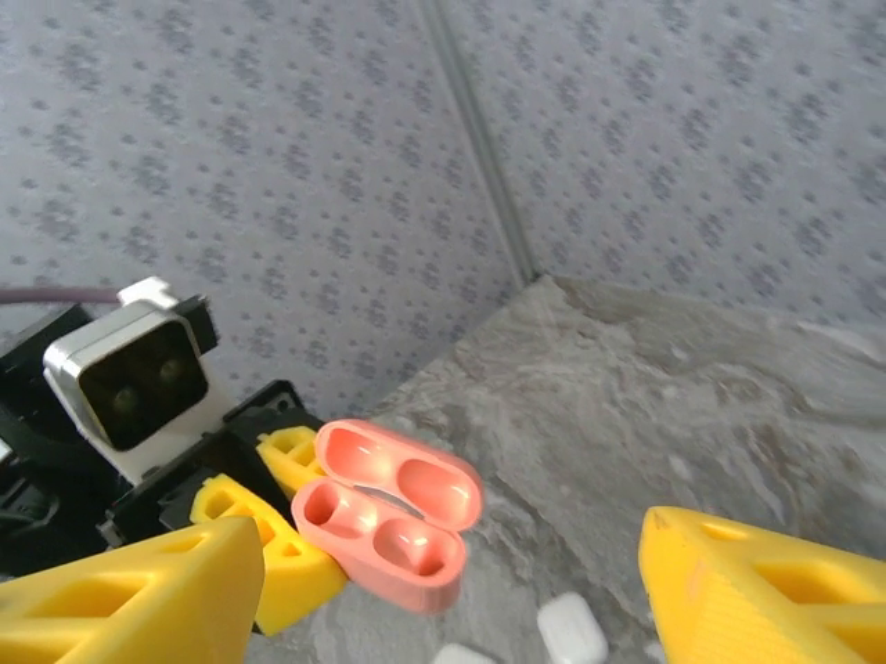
how far left or right do the fingers have to go to be in line with the case at (x=385, y=531)
=> 20 millimetres to the left.
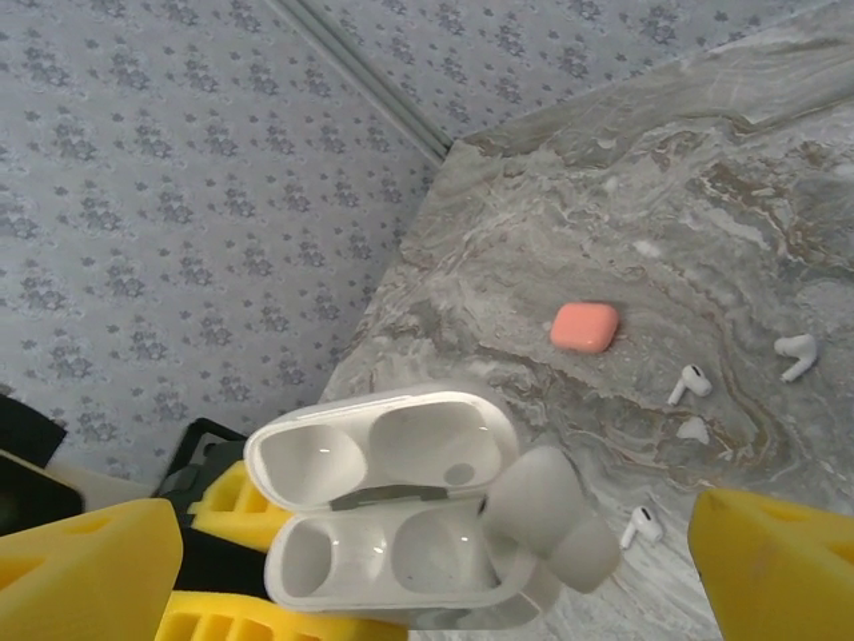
how far left or right do the fingers have to go to be in line with the small closed orange-pink case at (x=585, y=326)
=> 134 millimetres to the right.
